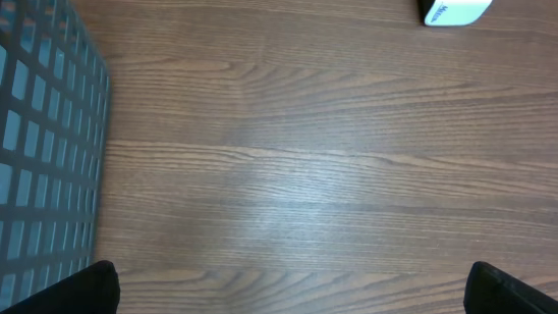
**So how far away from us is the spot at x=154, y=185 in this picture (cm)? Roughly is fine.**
about 43 centimetres

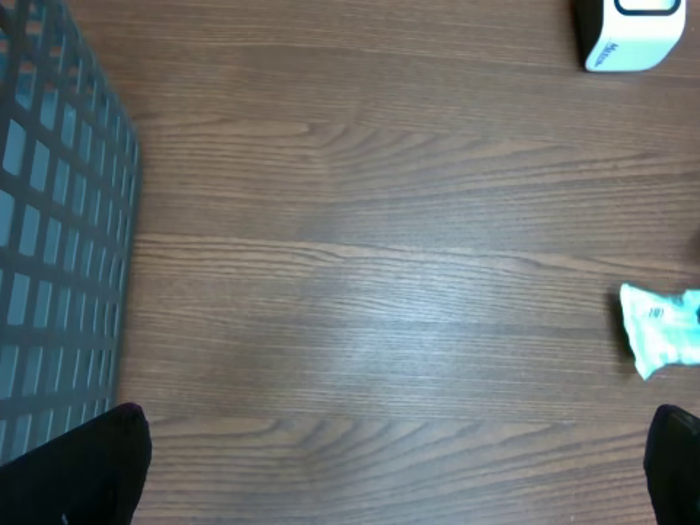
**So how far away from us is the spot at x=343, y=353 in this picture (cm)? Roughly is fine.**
about 43 centimetres

